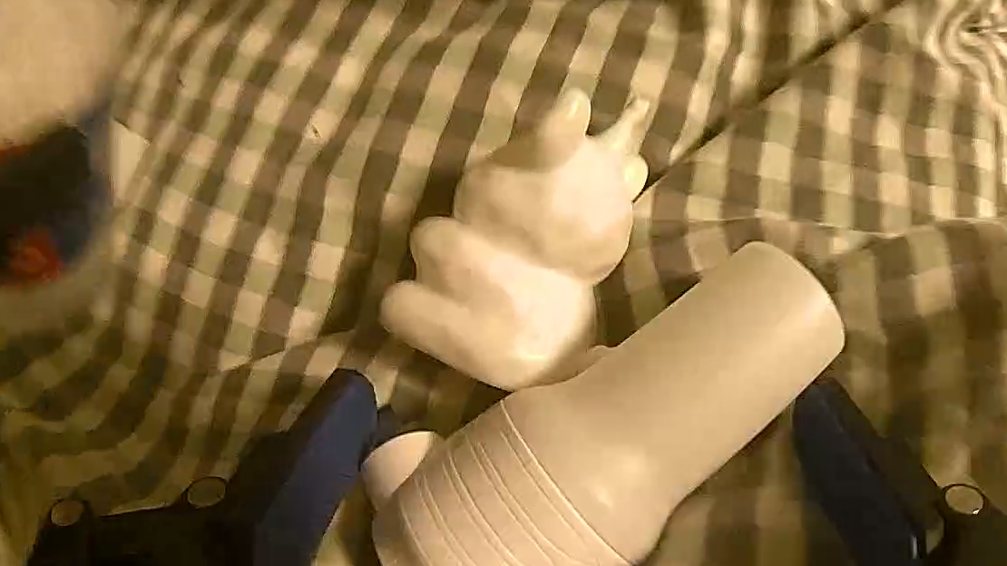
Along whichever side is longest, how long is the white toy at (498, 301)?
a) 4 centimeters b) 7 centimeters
b
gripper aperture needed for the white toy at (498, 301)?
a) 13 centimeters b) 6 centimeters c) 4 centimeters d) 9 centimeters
c
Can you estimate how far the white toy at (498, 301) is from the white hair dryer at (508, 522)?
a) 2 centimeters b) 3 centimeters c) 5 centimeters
c
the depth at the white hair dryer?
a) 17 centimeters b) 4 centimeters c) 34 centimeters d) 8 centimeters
d
